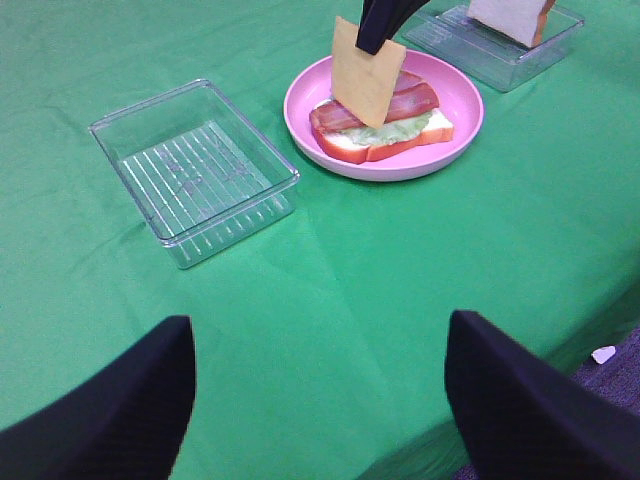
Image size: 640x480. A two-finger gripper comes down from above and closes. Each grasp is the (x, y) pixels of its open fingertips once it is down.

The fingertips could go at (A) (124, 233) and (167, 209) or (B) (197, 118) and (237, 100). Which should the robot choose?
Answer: A

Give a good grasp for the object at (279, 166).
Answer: [[233, 162], [274, 136]]

